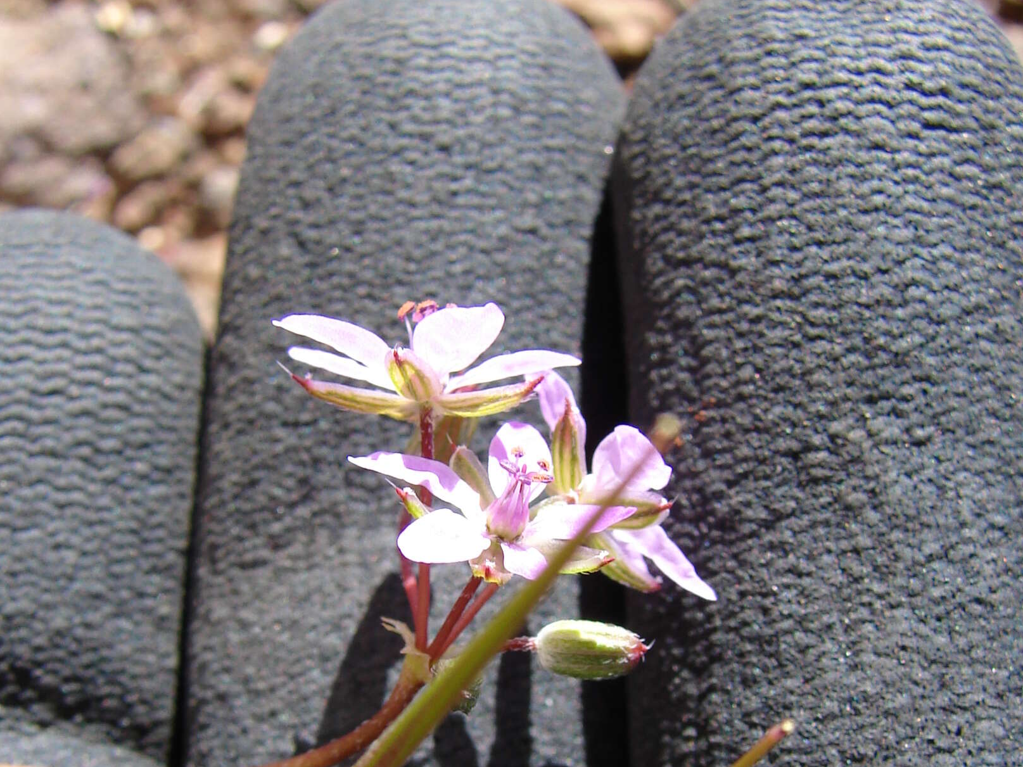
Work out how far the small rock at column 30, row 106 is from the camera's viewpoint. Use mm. 140
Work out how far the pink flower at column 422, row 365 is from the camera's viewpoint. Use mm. 72
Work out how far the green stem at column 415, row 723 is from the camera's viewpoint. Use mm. 60
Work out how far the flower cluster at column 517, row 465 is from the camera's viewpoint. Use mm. 72
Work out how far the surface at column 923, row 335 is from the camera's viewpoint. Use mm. 83
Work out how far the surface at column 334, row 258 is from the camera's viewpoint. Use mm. 93
